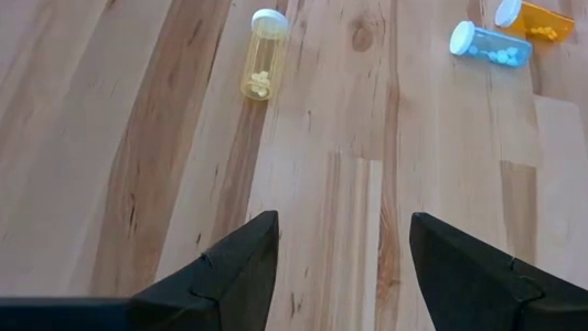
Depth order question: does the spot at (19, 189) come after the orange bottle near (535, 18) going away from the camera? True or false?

false

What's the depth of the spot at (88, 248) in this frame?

21.2 cm or so.

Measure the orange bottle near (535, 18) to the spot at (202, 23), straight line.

It comes to 28.6 cm.

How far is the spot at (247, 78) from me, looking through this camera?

26.4 cm from the camera.

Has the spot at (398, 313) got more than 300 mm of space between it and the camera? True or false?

false

